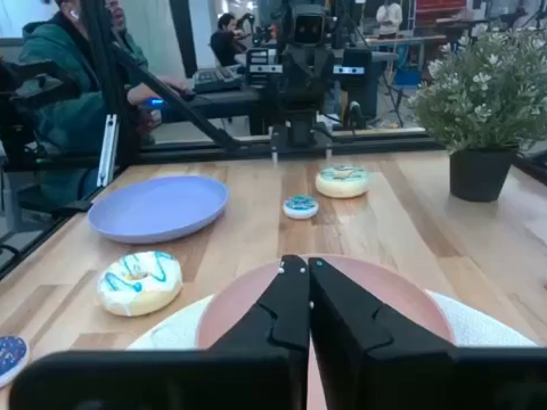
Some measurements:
For this image, determine the depth of pixel (50,279). Measure in centimeters. Just the number.

41.6

Find the depth of pixel (440,126). Measure in centimeters. Just the number.

48.6

What's the depth to pixel (1,243) (centimeters)? Just the number.

44.8

I want the one farther from the camera, pixel (55,262) or pixel (433,203).

pixel (433,203)

Less than 23 cm from the camera: is that where pixel (285,247) is? Yes or no?

no

Compute the depth of pixel (119,244) in camera coordinates. Measure in centimeters. Just the number.

48.0

